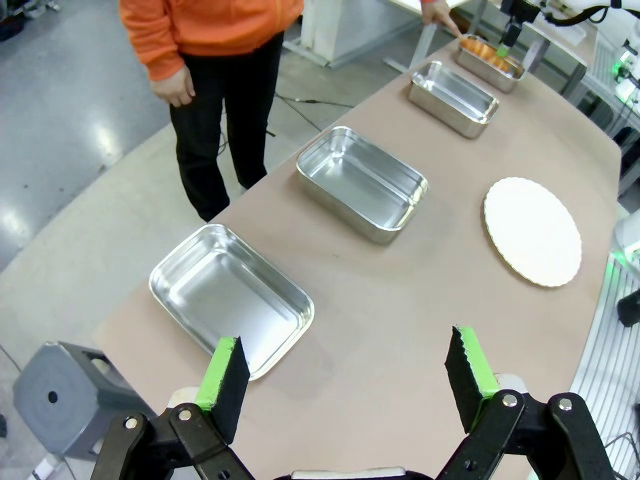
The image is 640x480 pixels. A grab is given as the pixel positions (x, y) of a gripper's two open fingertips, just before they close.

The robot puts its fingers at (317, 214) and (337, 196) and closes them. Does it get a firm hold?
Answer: Yes

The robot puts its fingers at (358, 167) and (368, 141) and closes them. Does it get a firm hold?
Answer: Yes

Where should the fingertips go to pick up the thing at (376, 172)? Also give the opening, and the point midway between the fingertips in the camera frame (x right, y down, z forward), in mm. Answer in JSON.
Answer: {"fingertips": [[395, 203], [423, 224]], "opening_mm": 54, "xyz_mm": [139, -49, 548]}

